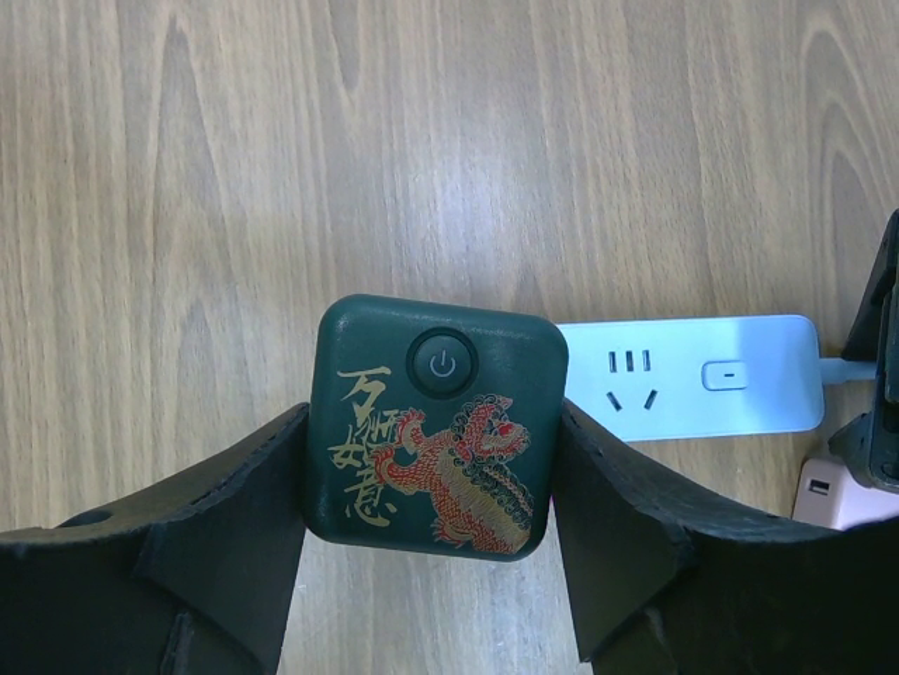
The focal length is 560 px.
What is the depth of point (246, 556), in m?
0.10
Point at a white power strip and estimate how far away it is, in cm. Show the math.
Position in the image: (735, 376)
Endpoints: (715, 318), (720, 435)
Size in the image = √((720 − 715)² + (435 − 318)²) = 117 px
True size ≈ 4.4 cm
Distance from the camera = focal length × true size / size in the image = 560 × 4.4 / 117 = 21.1 cm
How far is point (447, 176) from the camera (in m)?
0.23
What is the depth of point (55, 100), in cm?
22.7
